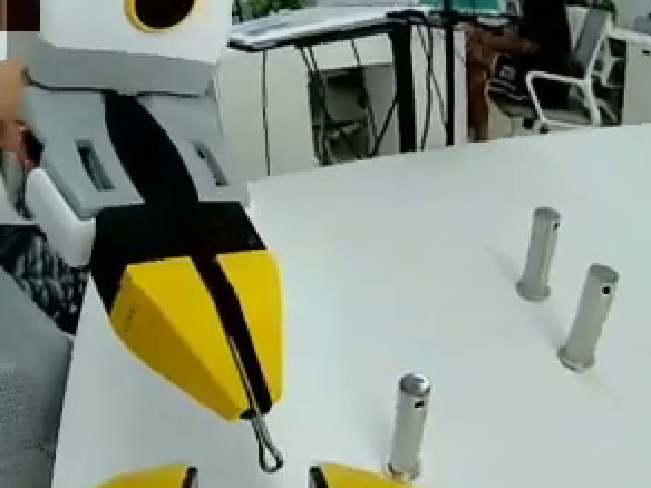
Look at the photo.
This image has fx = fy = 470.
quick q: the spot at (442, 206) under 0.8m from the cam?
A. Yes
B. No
A

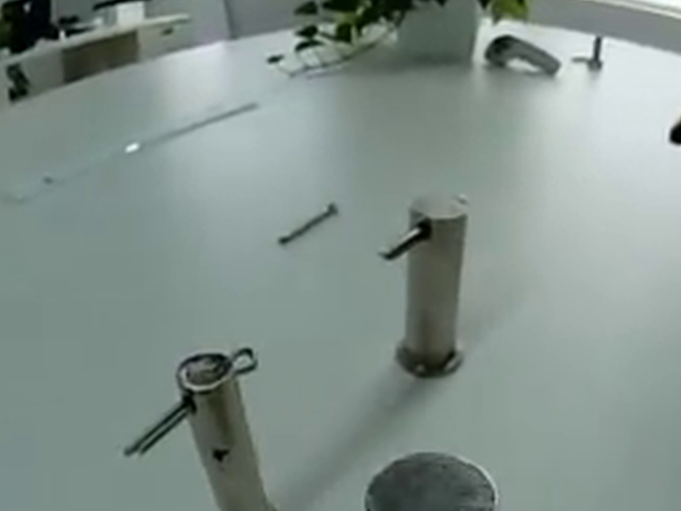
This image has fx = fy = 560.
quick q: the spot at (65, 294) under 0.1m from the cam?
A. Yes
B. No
B

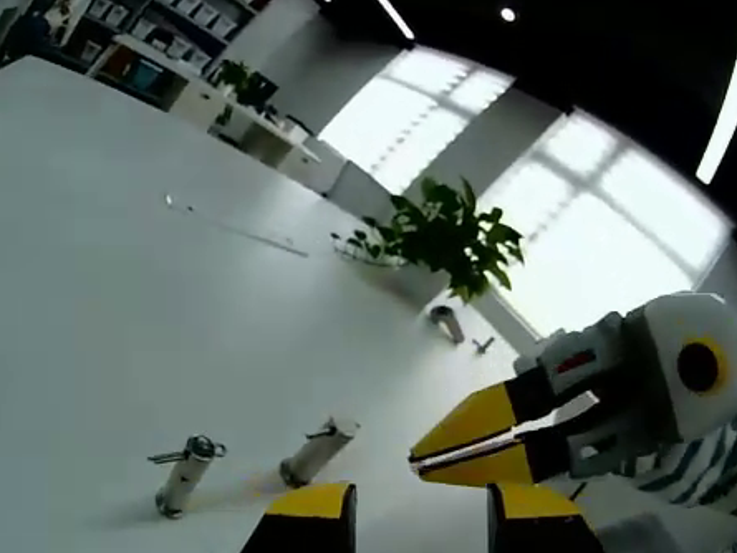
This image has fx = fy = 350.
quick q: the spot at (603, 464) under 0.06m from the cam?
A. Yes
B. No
B

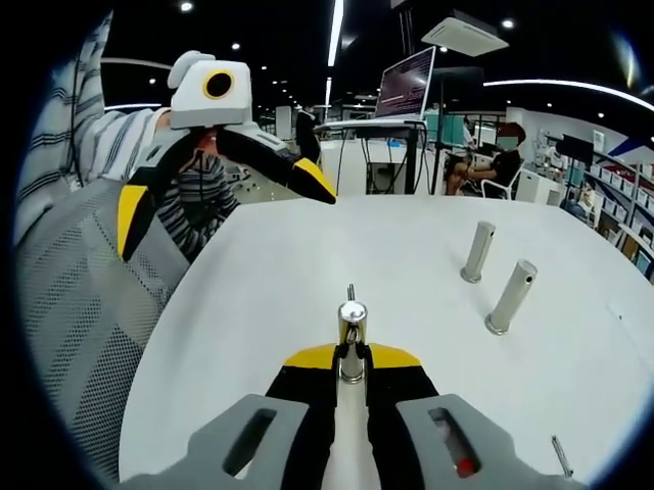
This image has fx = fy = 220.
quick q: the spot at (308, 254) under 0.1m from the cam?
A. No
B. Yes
A

